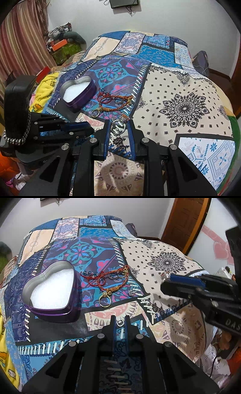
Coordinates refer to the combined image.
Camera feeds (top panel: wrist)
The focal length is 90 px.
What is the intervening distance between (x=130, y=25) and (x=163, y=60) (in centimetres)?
111.3

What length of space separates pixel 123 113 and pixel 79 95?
10.5cm

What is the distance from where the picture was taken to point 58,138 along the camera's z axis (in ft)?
0.355

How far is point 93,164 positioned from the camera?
5.7 cm

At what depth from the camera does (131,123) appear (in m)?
0.108

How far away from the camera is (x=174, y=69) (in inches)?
9.71

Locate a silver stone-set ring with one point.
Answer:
(118, 127)

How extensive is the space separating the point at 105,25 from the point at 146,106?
157.5cm

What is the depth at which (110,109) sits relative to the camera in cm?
19.9

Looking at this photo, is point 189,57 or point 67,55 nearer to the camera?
point 189,57

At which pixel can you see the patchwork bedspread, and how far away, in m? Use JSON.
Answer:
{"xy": [180, 105], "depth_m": 0.164}

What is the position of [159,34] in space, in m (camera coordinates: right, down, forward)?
(0.346, -0.534, 0.569)

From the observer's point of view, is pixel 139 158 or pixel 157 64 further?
pixel 157 64

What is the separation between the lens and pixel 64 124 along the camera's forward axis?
0.151 meters

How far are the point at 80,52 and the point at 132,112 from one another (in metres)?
1.147

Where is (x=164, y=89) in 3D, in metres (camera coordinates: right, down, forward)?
(0.117, -0.025, 0.209)

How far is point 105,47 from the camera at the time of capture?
1.936ft

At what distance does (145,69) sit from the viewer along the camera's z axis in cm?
25.1

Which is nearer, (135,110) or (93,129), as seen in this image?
(93,129)

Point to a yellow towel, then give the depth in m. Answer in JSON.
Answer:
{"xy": [44, 90], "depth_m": 0.452}
